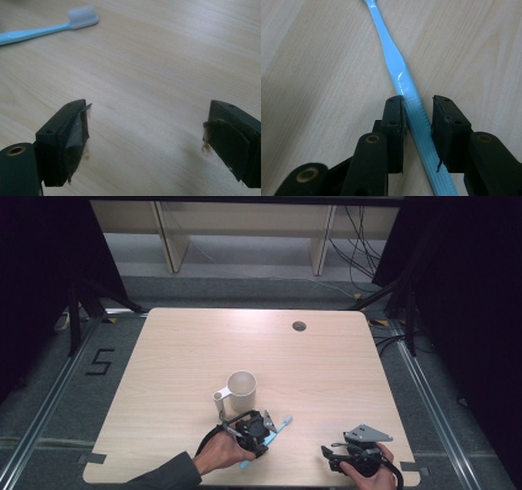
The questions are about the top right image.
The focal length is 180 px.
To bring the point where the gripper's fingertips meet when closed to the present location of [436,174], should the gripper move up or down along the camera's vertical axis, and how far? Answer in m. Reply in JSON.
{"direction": "down", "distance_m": 0.032}

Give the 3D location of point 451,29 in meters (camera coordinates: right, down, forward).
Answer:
(0.041, -0.047, 0.117)

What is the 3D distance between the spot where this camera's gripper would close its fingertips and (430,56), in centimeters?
3.6

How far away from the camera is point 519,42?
113 millimetres

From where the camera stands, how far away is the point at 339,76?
119 millimetres

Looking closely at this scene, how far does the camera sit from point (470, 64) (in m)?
0.114

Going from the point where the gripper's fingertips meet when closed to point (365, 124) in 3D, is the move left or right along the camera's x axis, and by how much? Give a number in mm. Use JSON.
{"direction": "left", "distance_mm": 34}

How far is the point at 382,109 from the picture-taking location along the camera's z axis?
11.5 centimetres

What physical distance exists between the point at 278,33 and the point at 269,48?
0.012 metres

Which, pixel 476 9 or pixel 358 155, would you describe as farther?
pixel 476 9

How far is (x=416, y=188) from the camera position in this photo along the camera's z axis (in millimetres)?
109

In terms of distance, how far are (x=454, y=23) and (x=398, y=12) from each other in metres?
0.039

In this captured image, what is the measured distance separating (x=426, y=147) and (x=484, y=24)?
0.301 ft

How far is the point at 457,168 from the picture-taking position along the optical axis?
7.1 centimetres

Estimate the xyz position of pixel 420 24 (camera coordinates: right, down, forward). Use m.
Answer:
(0.020, -0.049, 0.119)

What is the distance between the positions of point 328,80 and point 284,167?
0.061m

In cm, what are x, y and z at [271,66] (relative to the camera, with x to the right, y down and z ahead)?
(-8.0, -2.1, 12.3)

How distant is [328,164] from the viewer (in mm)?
114

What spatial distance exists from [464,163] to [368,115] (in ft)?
0.216

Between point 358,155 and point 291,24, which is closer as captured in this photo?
point 358,155

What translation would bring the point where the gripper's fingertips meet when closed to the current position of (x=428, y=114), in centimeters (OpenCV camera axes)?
(0.3, 0.2, -1.5)

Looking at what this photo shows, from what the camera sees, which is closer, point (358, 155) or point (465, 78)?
point (358, 155)

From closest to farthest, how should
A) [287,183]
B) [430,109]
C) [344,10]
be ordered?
[287,183], [430,109], [344,10]

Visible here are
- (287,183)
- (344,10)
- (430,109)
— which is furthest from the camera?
(344,10)

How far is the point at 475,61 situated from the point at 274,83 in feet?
0.438

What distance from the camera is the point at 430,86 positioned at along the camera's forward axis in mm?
114

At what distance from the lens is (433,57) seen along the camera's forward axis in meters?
0.116
